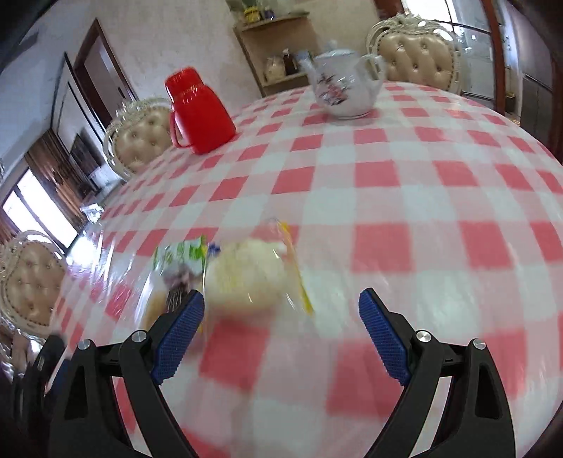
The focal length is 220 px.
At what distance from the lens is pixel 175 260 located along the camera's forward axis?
0.218 m

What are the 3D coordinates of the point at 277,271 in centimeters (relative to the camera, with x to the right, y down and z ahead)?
(-0.4, 2.7, 15.4)

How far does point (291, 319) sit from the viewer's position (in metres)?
0.162

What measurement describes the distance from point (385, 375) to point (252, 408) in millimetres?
97

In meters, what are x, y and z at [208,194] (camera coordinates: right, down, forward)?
(-0.123, -0.066, 0.344)

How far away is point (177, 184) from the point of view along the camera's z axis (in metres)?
0.431

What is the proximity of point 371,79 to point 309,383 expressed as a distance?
46.1cm

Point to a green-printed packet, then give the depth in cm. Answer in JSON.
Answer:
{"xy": [183, 257], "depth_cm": 21.9}

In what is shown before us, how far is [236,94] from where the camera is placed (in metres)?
1.022

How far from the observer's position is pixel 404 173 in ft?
0.747

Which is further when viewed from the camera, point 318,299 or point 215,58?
point 215,58

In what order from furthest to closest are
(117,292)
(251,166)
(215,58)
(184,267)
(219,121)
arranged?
(215,58) → (219,121) → (251,166) → (117,292) → (184,267)

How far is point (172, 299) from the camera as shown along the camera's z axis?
0.179 meters

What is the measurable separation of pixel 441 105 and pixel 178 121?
0.630 m

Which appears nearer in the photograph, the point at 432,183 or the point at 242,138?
the point at 432,183

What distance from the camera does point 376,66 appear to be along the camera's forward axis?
0.273m

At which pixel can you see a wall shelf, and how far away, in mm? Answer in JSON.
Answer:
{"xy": [278, 49], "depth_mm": 882}

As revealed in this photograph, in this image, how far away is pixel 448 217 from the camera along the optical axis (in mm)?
167

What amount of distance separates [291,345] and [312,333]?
0.018m

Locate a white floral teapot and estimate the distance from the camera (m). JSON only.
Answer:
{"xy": [343, 90], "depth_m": 0.323}
